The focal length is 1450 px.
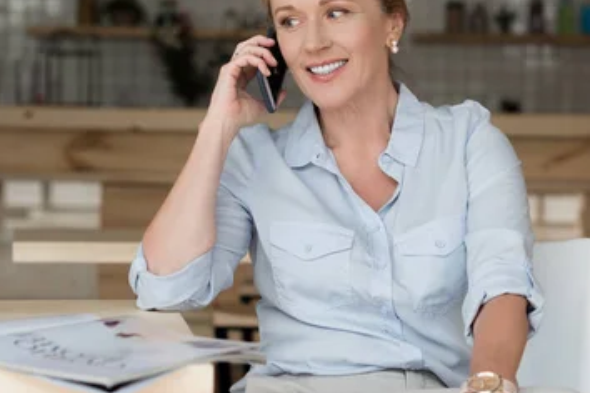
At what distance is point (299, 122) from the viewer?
6.42ft

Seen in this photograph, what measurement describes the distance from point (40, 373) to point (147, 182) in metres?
4.32

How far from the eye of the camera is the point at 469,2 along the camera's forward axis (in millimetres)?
7363

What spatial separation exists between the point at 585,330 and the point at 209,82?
16.2 feet

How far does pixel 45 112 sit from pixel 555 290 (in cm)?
381

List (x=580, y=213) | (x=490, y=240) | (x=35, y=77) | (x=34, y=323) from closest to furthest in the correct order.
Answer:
(x=34, y=323) → (x=490, y=240) → (x=580, y=213) → (x=35, y=77)

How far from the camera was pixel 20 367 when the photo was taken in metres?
1.20

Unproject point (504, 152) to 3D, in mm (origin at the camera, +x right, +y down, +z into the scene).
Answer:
(276, -58, 1908)

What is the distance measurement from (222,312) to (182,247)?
6.54 ft

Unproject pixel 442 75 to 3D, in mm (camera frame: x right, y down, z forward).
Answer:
(752, -616, 7360)

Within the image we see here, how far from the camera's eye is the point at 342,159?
1.96 m

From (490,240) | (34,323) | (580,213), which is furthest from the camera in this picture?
(580,213)

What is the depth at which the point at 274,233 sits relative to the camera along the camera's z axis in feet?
6.12

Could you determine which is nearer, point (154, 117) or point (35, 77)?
point (154, 117)

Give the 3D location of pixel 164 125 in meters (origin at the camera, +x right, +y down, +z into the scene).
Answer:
(-0.49, -0.27, 5.49)

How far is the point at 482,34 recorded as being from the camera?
714cm

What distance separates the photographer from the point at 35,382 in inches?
47.8

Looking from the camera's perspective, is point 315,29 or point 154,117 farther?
point 154,117

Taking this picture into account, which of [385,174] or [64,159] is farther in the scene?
[64,159]

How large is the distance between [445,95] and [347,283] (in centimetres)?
562

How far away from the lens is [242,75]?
1.89 m

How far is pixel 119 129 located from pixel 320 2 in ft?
12.1

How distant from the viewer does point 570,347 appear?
1.93 meters
